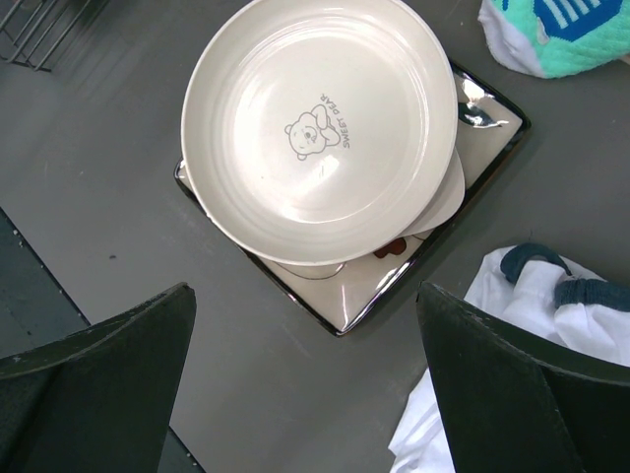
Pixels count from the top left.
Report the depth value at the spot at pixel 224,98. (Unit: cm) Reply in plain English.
The distance between the camera and the spot at pixel 224,98 comes out to 31.1 cm.
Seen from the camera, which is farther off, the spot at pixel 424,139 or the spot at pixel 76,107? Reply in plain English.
Between the spot at pixel 424,139 and the spot at pixel 76,107, the one lying at greater depth is the spot at pixel 76,107.
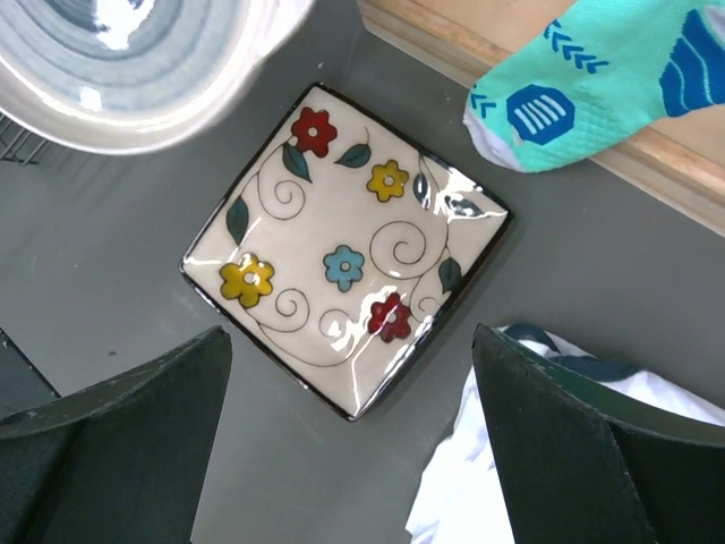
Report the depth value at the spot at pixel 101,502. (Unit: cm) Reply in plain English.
The distance between the camera and the spot at pixel 101,502 comes out to 7.4 cm.
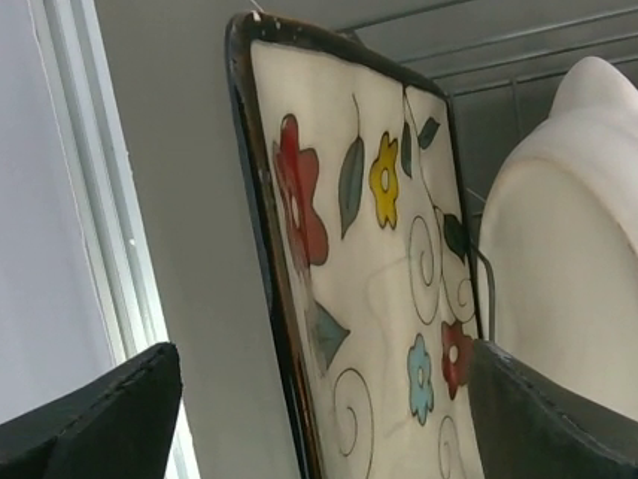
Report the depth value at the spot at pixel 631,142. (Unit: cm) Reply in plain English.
The distance between the camera and the spot at pixel 631,142 comes out to 17.4 cm.
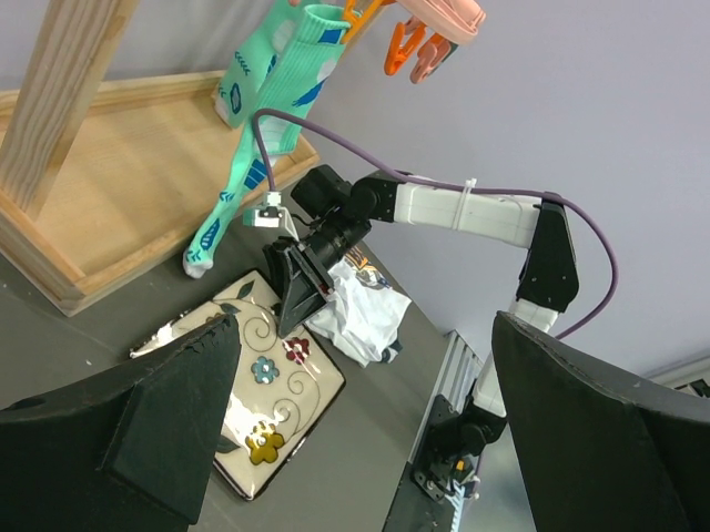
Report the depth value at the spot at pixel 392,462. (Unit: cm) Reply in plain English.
The distance between the camera and the spot at pixel 392,462 comes out to 65.0 cm.
